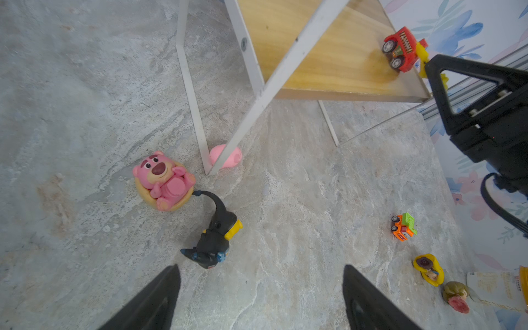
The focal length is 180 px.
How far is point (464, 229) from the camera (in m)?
0.552
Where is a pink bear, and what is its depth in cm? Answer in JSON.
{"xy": [164, 183], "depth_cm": 19.5}
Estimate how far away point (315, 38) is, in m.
0.088
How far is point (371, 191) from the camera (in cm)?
40.3
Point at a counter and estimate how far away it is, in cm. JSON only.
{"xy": [300, 200], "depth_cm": 30.7}
